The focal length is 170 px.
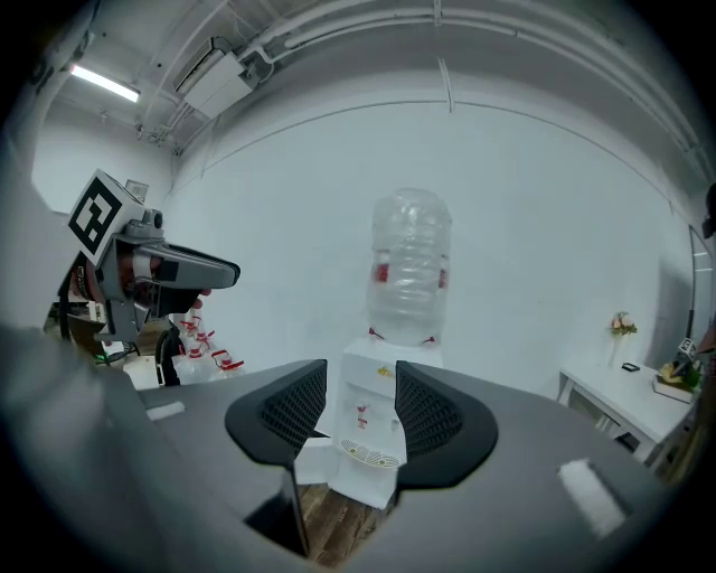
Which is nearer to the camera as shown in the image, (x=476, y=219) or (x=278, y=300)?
(x=476, y=219)

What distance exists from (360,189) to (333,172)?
0.684ft

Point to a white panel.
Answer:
(313, 459)

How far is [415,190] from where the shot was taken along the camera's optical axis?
46.8 centimetres

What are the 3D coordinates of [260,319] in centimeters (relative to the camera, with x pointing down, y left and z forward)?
(25.2, 62.8, 97.1)

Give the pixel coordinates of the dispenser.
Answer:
(375, 438)

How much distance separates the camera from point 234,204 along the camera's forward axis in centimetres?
112.5

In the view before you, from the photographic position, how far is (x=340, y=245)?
2.653 feet

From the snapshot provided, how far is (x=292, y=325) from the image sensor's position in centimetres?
88.8

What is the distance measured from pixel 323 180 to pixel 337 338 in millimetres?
848

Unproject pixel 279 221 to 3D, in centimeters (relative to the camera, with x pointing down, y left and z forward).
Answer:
(-35.9, 48.5, 94.4)

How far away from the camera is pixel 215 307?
1.156m

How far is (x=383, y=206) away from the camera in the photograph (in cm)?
49.6

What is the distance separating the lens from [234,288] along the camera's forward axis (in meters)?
1.068

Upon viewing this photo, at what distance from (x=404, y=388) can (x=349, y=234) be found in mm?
763

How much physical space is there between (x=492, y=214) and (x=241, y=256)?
4.905 ft

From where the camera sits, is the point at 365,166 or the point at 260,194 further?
the point at 260,194

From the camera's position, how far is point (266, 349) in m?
0.952

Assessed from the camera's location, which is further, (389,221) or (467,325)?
(467,325)
